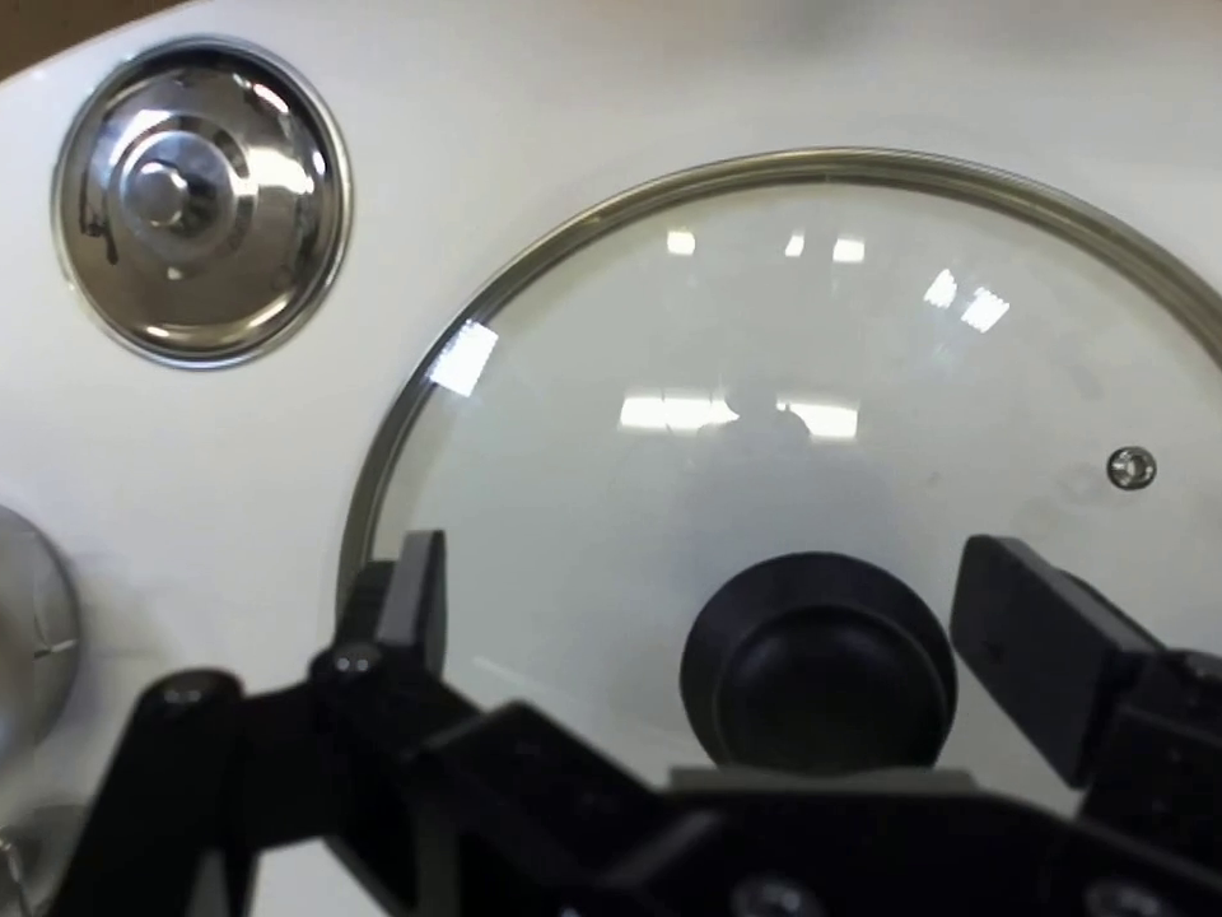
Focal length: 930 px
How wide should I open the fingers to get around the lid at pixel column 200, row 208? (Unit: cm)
That'd be about 9 centimetres.
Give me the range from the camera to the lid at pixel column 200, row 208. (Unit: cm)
Maybe 27 centimetres.
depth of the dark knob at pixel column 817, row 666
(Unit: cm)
I'd say 19 centimetres.
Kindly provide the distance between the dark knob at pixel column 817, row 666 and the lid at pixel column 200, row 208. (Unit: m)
Roughly 0.21 metres.
